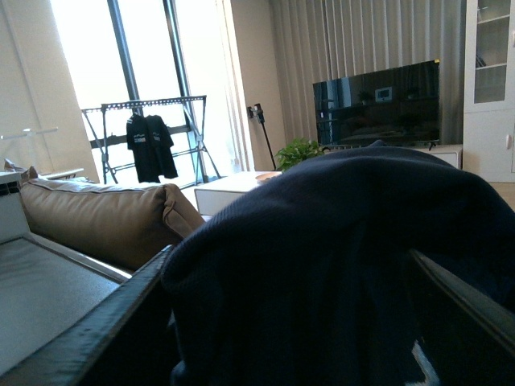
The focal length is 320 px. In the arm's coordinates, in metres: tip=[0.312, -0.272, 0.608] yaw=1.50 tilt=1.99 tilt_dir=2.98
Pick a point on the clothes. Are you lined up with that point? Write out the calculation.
Clothes: pixel (338, 257)
Spot straight below the gripper: (296, 294)
Offset right in the image ≈ 0.016 m
Offset up in the image ≈ 0.003 m
Image right, in the arm's axes = (cos(yaw), sin(yaw)) = (cos(1.50), sin(1.50)) = (0.071, 0.997)
Image up, in the arm's axes = (-sin(yaw), cos(yaw)) = (-0.997, 0.071)
Move = offset right · image right + offset up · image up = 0.016 · (0.071, 0.997) + 0.003 · (-0.997, 0.071) = (-0.002, 0.016) m
Goal = tip + move = (0.312, -0.272) + (-0.002, 0.016) = (0.310, -0.256) m
Length of the move = √((-0.002)² + 0.016²) = 0.016 m
Lined up (within 0.02 m)? 0.016 < 0.02, so yes
